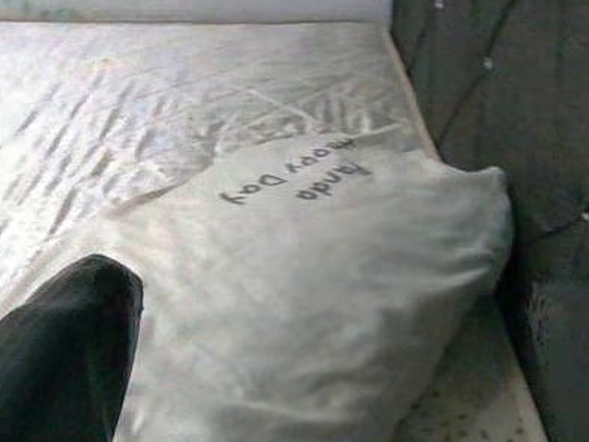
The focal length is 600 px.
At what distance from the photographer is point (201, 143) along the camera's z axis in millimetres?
924

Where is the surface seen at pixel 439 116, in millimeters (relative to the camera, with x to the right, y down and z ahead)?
(206, -146, 872)

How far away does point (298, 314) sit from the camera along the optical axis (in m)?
0.403

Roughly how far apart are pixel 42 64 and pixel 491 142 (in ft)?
2.927

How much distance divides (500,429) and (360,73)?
77.1cm

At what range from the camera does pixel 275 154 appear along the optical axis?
0.578 m

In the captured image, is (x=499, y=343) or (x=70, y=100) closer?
(x=499, y=343)

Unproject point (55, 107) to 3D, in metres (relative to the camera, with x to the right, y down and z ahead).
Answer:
(-0.399, -0.188, 1.022)

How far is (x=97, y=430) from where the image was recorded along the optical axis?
0.263 ft

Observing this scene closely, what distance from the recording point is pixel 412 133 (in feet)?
3.086

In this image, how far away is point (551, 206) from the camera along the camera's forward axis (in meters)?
0.503

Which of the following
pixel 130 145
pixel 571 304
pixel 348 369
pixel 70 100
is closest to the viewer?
pixel 571 304

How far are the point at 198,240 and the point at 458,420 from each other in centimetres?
27.1

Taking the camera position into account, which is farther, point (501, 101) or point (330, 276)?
point (501, 101)

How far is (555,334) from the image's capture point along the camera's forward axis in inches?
3.75

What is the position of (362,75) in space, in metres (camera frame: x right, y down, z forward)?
(0.123, -0.263, 1.124)

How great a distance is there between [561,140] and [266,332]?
0.933 feet

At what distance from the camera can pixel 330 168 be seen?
538 millimetres

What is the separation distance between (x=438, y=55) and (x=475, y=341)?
0.467m

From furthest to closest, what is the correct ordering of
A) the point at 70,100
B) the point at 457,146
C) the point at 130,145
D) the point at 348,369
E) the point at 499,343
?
the point at 70,100 > the point at 130,145 > the point at 457,146 > the point at 499,343 > the point at 348,369

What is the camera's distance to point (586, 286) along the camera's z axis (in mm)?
89

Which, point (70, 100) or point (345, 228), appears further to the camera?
point (70, 100)
